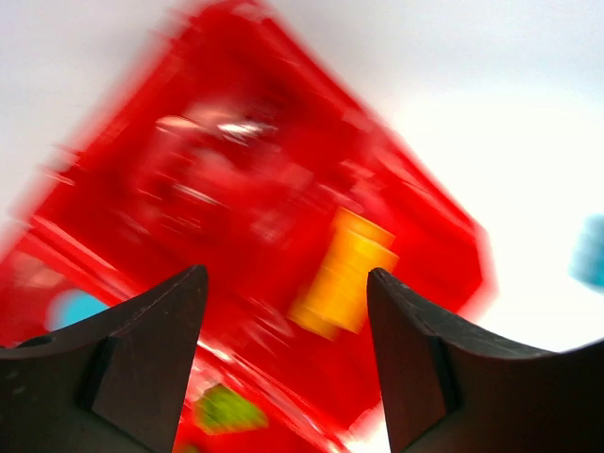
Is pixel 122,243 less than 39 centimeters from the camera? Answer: yes
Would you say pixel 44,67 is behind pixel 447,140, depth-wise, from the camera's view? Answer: no
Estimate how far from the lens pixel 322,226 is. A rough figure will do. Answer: about 27 centimeters
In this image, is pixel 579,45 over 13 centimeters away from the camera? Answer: yes
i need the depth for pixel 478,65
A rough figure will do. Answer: about 28 centimeters
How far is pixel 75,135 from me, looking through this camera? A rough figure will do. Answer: about 25 centimeters
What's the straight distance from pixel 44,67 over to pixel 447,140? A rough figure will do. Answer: about 29 centimeters
